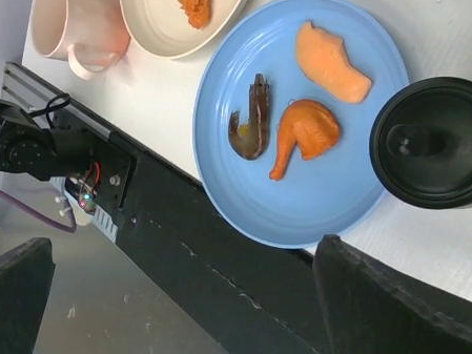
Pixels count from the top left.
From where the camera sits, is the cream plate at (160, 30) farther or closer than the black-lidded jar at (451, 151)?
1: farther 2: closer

1: farther

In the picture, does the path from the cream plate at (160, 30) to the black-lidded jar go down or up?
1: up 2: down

2: down

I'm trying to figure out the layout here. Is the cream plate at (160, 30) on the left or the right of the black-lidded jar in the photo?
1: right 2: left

2: left

